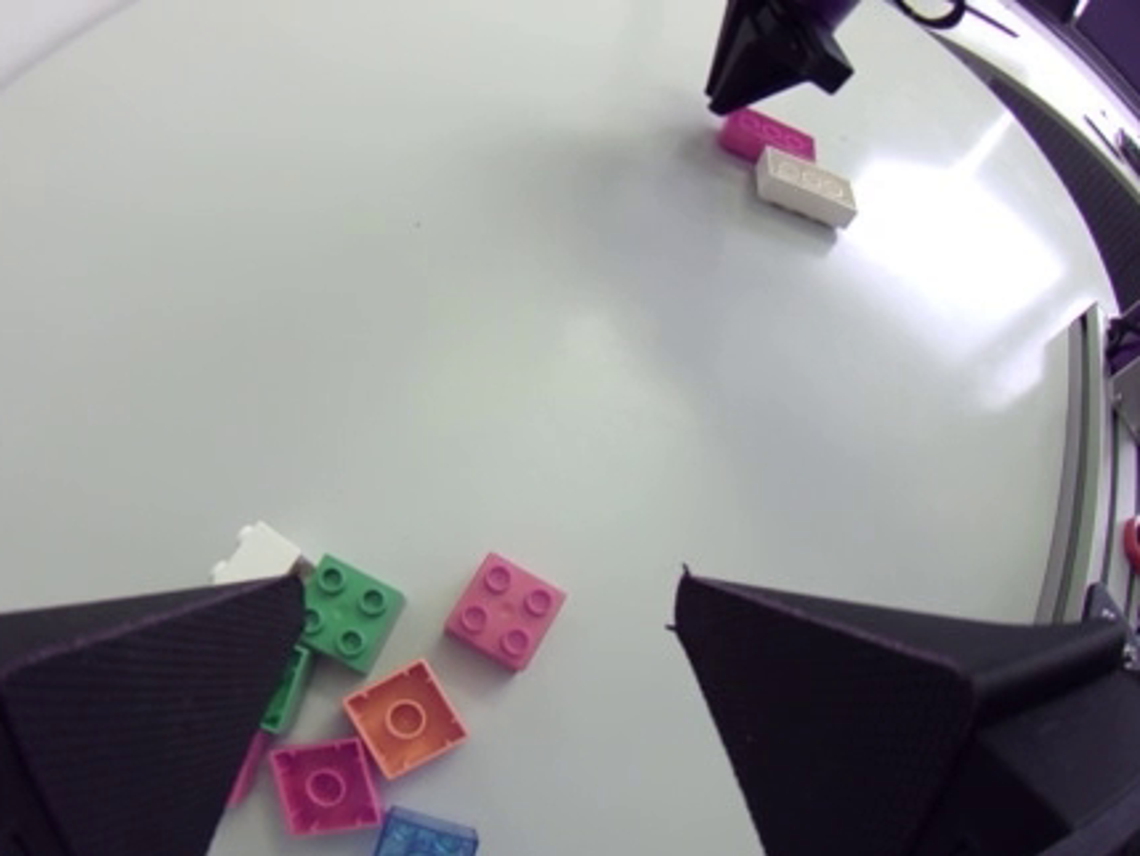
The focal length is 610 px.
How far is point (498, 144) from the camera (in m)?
0.320
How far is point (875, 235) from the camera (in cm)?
32.2
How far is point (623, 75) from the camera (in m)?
0.365
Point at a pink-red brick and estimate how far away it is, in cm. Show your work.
Location: (506, 610)
Edges: (480, 651), (528, 571)
Size in pixels = √((528 - 480)² + (651 - 571)²) = 93 px
Actual size ≈ 3.2 cm
Distance = focal length · actual size / size in pixels = 610 · 3.2 / 93 = 21.0 cm
